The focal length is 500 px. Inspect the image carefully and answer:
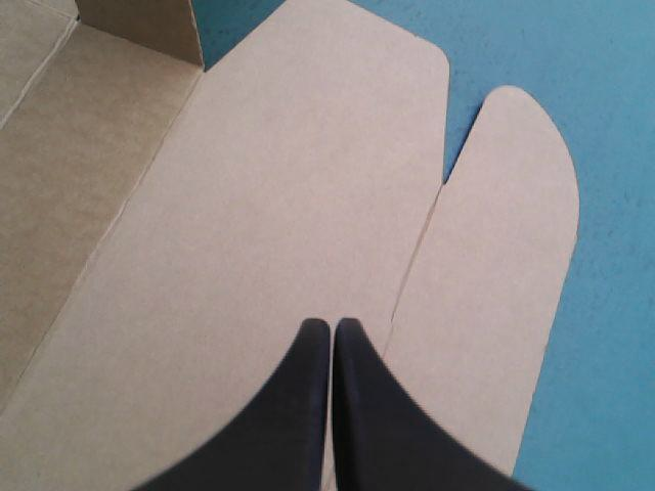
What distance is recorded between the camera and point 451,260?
34.2 centimetres

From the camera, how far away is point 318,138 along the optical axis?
13.93 inches

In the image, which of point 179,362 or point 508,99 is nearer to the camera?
point 179,362

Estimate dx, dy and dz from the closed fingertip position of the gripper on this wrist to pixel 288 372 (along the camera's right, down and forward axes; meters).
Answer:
(-0.008, -0.005, -0.031)

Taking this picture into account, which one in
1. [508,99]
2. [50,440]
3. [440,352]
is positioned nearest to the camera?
[50,440]

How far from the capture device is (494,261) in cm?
34.6

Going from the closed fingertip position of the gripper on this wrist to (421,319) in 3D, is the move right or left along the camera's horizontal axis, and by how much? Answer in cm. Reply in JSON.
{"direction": "right", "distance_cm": 6.0}

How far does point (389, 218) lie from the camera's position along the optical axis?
0.34 meters

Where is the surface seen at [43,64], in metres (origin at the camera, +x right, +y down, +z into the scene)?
(-0.188, -0.104, 0.339)

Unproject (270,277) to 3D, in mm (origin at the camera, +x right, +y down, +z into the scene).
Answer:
(-35, 36, 322)

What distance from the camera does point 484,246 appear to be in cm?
34.8

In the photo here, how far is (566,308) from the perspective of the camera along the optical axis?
1.125 ft

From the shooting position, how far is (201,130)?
0.34 m

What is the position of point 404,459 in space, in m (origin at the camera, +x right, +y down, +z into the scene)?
(0.010, 0.031, 0.066)

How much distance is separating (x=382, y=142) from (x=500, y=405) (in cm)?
19.0

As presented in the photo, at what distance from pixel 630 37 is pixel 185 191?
374 millimetres

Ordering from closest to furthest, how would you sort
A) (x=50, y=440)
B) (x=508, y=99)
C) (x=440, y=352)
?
(x=50, y=440), (x=440, y=352), (x=508, y=99)

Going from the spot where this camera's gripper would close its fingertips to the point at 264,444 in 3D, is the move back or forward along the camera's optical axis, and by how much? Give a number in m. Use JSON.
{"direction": "back", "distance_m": 0.053}

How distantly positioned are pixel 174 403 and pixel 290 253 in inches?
4.39

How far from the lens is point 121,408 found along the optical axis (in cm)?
28.9

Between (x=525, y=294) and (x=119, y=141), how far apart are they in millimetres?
288

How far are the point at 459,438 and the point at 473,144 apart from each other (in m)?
0.20

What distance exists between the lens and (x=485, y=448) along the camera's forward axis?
12.23 inches

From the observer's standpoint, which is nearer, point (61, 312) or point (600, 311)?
point (61, 312)

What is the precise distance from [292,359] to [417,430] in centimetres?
3.0

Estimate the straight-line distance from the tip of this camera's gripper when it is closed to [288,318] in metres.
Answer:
0.20
